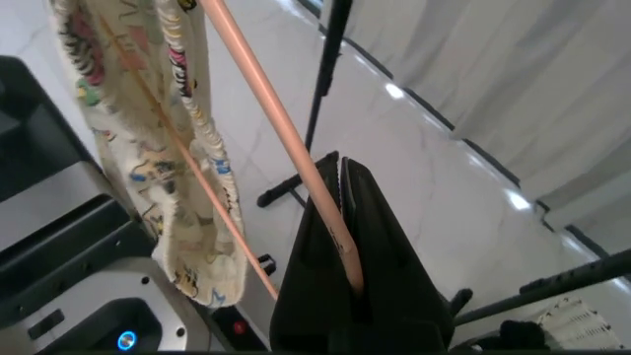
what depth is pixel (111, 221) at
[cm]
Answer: 33 centimetres
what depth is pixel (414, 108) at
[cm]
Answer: 161 centimetres
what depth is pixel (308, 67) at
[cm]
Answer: 165 centimetres
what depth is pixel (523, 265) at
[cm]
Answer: 125 centimetres
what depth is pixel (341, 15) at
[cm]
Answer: 71 centimetres
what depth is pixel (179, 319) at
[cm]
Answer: 29 centimetres
